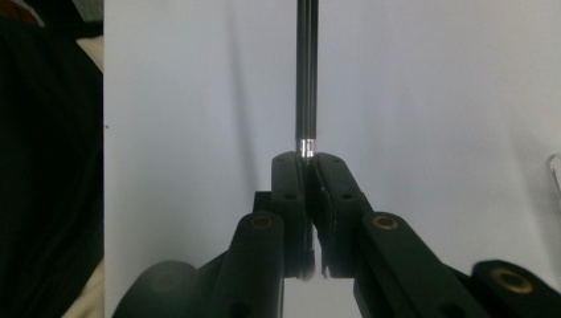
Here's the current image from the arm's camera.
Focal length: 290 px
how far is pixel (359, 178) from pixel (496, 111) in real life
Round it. 12cm
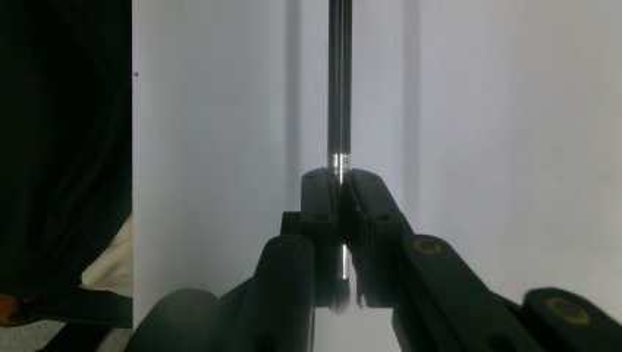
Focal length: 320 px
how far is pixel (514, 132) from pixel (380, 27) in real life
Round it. 9cm
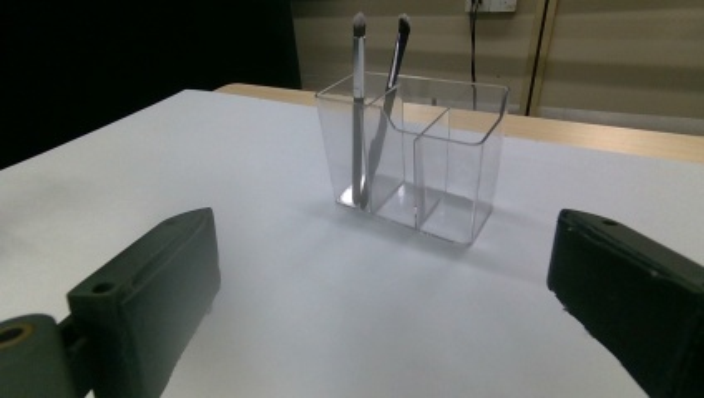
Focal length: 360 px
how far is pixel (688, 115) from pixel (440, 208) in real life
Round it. 142cm
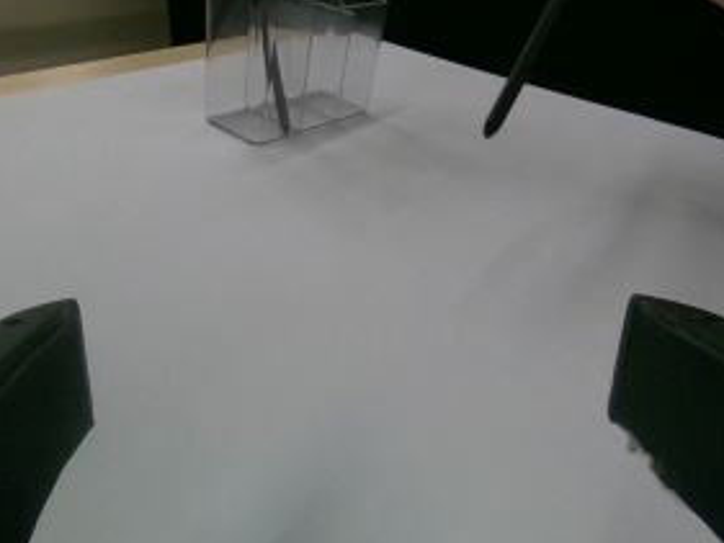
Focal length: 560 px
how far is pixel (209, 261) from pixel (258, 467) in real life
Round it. 12cm
